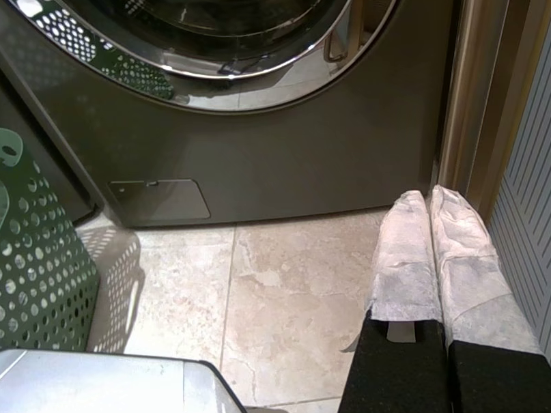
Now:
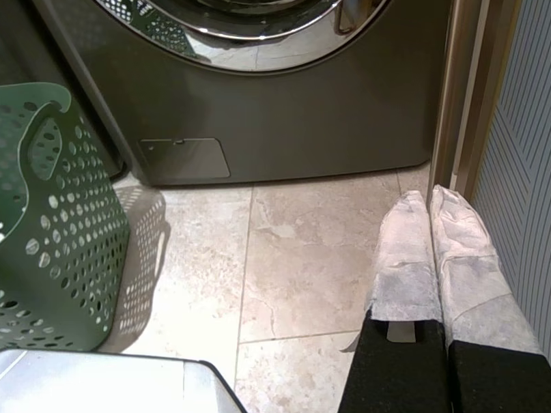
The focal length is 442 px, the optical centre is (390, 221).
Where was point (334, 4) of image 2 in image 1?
[323, 34]
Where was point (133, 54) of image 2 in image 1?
[98, 93]
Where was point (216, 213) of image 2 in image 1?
[195, 257]
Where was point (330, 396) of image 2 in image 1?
out of view
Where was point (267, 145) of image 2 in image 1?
[250, 185]
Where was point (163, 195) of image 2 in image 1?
[138, 237]
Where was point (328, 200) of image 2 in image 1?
[318, 241]
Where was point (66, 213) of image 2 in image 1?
[15, 279]
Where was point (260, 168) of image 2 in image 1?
[243, 208]
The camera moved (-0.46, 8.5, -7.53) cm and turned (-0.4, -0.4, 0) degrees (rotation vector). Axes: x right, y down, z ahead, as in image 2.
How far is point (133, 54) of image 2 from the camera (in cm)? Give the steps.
In image 1: (98, 93)
Lens distortion: small
Without the rotation = (98, 93) rotated by (0.4, 0.4, 0) degrees = (102, 90)
Shift in y = 90 − 54 = 36 px
Pixels from centre = 90 − 221 = -131 px
Depth = (focal length × move down − pixels from centre × move ahead) ÷ shift = (442 × 8.5 − (-131) × (-7.53)) ÷ 36 = (3757 − 986.43) ÷ 36 = 2770.57 ÷ 36 = 77.0 cm
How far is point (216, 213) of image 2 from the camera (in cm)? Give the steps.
In image 1: (195, 257)
Lens distortion: small
Without the rotation = (195, 257) rotated by (0.4, 0.4, 0) degrees = (199, 254)
Shift in y = 254 − 213 = 41 px
Pixels from centre = 254 − 221 = 33 px
Depth = (focal length × move down − pixels from centre × move ahead) ÷ shift = (442 × 8.5 − 33 × (-7.53)) ÷ 41 = (3757 − (-248.49)) ÷ 41 = 4005.49 ÷ 41 = 97.7 cm
